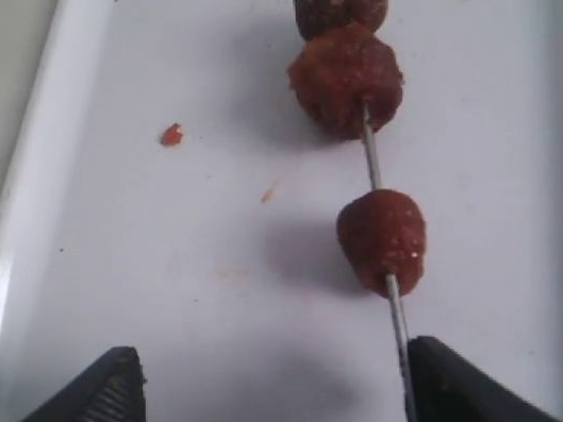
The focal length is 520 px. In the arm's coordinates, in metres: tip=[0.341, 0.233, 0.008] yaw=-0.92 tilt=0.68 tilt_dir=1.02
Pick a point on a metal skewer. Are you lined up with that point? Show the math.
Metal skewer: pixel (367, 132)
Going straight down, the gripper lands at: (296, 381)
Offset right in the picture ≈ 0.022 m
Offset up in the picture ≈ 0.067 m
Picture right, in the arm's axes = (cos(yaw), sin(yaw)) = (cos(-0.92), sin(-0.92)) = (0.606, -0.796)
Picture up, in the arm's axes = (-sin(yaw), cos(yaw)) = (0.796, 0.606)
Move = offset right × picture right + offset up × picture up = 0.022 × (0.606, -0.796) + 0.067 × (0.796, 0.606) = (0.067, 0.023) m
New position = tip + move = (0.341, 0.233) + (0.067, 0.023) = (0.408, 0.256) m
Length of the move = √(0.067² + 0.023²) = 0.071 m
Lined up (within 0.02 m)? 0.071 ≥ 0.02, so no
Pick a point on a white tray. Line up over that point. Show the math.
White tray: pixel (131, 241)
Going straight down, the gripper lands at: (296, 381)
Offset right in the picture ≈ -0.057 m
Offset up in the picture ≈ 0.044 m
Picture right, in the arm's axes = (cos(yaw), sin(yaw)) = (cos(-0.92), sin(-0.92)) = (0.606, -0.796)
Picture up, in the arm's axes = (-sin(yaw), cos(yaw)) = (0.796, 0.606)
Move = offset right × picture right + offset up × picture up = -0.057 × (0.606, -0.796) + 0.044 × (0.796, 0.606) = (0.000, 0.072) m
New position = tip + move = (0.341, 0.233) + (0.000, 0.072) = (0.341, 0.305) m
Length of the move = √(0.000² + 0.072²) = 0.072 m
Already lined up (within 0.02 m)? 0.072 ≥ 0.02, so no
